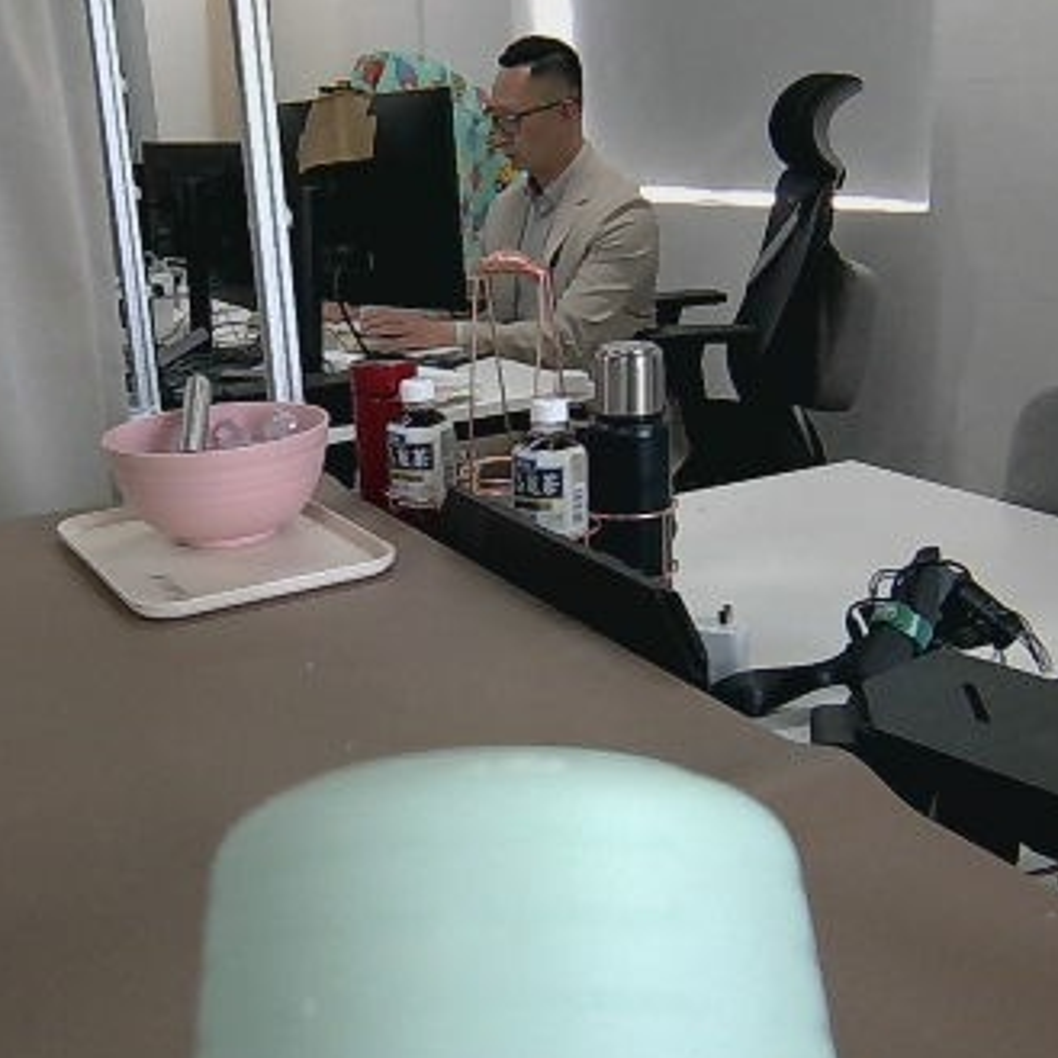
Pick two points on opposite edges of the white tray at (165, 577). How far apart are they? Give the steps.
Physical size ≈ 26.1 cm
Edge pixels: (89, 564), (394, 555)
Size in pixels = √((394 − 89)² + (564 − 555)²) = 305 px
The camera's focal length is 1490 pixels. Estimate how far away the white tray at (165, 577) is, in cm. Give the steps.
Depth = focal length × physical size ÷ size in pixels = 1490 × 26.1 ÷ 305 = 127.5 cm
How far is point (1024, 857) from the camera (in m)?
0.763
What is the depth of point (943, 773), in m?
0.763
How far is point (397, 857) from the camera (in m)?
0.115
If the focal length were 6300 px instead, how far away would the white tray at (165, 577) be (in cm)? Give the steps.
Depth = focal length × physical size ÷ size in pixels = 6300 × 26.1 ÷ 305 = 539.1 cm
